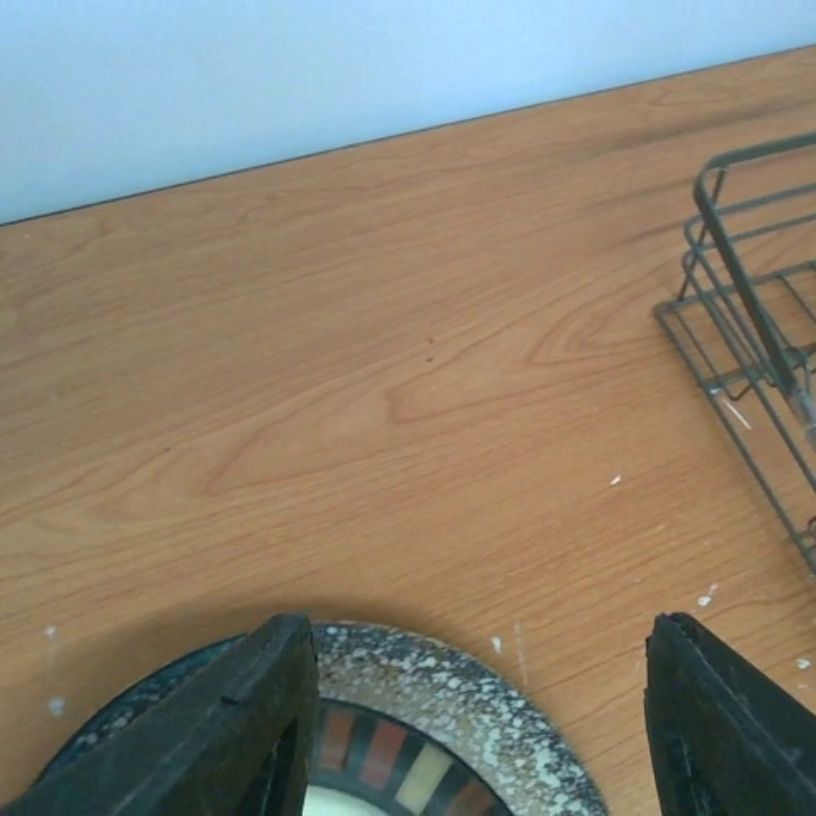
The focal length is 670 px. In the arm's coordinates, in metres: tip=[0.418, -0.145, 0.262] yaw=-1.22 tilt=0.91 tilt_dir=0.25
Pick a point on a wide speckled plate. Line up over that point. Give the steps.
Wide speckled plate: at (447, 752)
Going straight down, the gripper lands at: (417, 718)
Gap right in the picture ≈ 0.009 m
Gap up in the picture ≈ -0.014 m
Picture right, in the arm's axes = (cos(yaw), sin(yaw)) = (cos(-1.22), sin(-1.22)) = (0.344, -0.939)
Picture up, in the arm's axes = (-sin(yaw), cos(yaw)) = (0.939, 0.344)
Move = gap right · picture right + gap up · picture up = 0.009 · (0.344, -0.939) + (-0.014) · (0.939, 0.344) = (-0.010, -0.013) m
Target = tip + move = (0.418, -0.145) + (-0.010, -0.013) = (0.408, -0.158) m
Distance to move = √((-0.010)² + (-0.013)²) = 0.016 m
Lined up before the move (within 0.02 m)? 0.016 < 0.02, so yes
